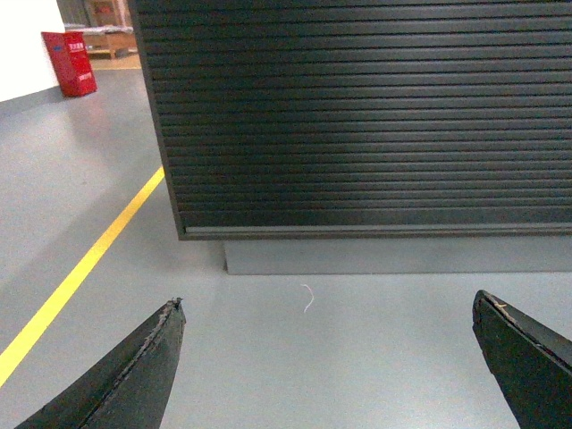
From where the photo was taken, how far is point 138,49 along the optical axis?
2.215 ft

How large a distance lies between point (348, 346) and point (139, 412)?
0.759 m

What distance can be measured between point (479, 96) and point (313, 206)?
0.402 meters

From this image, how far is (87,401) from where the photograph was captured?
66mm

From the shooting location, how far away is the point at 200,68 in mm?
688

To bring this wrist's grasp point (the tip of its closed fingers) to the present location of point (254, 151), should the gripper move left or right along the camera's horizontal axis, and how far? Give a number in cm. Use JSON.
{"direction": "left", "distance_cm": 9.4}

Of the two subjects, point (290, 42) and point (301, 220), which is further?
point (301, 220)

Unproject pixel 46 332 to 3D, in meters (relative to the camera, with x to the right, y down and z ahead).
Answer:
(-0.595, 0.265, 0.853)

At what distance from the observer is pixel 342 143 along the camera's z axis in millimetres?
751

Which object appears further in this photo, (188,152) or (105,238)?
(105,238)

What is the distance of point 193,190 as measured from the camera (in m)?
0.822

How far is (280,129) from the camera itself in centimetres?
74.1

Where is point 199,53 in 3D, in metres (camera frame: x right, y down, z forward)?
(-0.179, -0.319, 0.675)

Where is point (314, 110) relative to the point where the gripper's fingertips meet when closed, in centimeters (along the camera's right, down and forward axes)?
(3.1, -24.7, 62.0)

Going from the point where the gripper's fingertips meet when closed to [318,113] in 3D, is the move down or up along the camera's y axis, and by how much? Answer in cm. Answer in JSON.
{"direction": "up", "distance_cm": 24.2}

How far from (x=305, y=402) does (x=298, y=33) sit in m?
0.691

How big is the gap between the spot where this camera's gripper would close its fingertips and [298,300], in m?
0.827

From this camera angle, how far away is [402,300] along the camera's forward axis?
899 mm

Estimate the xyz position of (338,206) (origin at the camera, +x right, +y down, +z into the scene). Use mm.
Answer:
(100, -36, 819)

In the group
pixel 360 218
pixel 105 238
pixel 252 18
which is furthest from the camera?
pixel 105 238

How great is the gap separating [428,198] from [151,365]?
2.627 ft

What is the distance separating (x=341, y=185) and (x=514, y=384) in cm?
72.4

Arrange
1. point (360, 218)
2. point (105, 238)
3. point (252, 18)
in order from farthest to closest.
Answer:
point (105, 238)
point (360, 218)
point (252, 18)

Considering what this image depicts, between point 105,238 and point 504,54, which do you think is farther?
point 105,238

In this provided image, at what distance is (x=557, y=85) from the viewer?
26.95 inches

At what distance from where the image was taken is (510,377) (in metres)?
0.085
